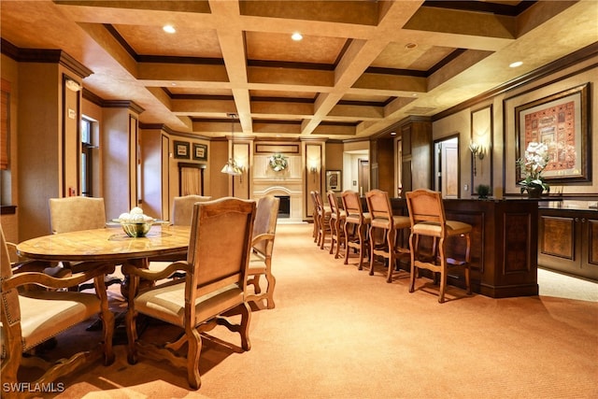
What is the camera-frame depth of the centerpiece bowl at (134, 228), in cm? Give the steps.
Opposite edges: (120, 224), (152, 223)
Physical size across the line of sight ≈ 24.0 cm
Size in pixels = sqrt((152 - 120)^2 + (224 - 223)^2) = 32 px
Focal length ≈ 310 px
Depth = focal length * physical size / size in pixels = 310 * 24.0 / 32 = 232.5 cm
